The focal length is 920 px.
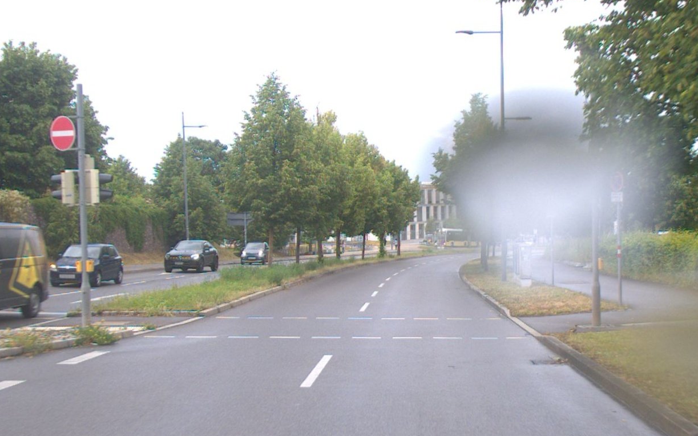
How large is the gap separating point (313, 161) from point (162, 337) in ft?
94.4

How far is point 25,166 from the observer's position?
54.7 meters

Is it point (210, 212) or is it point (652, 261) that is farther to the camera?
point (210, 212)

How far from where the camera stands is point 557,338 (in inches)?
560

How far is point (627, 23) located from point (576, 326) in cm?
763

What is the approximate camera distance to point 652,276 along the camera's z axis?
31268 mm

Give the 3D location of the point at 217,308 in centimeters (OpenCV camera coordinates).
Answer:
(-300, 198, 2143)

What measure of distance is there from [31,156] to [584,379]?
158ft

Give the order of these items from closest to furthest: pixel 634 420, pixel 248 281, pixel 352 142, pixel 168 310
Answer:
pixel 634 420 < pixel 168 310 < pixel 248 281 < pixel 352 142

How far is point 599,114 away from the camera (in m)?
10.3

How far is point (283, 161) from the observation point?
39.2 m

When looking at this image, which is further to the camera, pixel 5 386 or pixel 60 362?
pixel 60 362

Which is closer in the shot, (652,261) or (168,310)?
(168,310)

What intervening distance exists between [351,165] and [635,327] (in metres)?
40.4

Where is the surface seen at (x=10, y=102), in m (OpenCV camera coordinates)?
(-19.72, -6.41, 56.35)

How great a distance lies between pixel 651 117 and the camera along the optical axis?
8402 mm

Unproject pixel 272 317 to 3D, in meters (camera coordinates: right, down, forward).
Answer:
(-1.63, 2.04, 19.93)

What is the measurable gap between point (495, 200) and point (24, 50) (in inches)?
1225

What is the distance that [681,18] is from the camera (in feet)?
24.7

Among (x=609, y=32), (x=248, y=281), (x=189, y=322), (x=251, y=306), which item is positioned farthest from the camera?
(x=248, y=281)

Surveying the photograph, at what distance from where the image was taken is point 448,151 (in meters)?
46.7

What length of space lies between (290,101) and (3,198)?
1644cm

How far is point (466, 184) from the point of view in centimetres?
4357
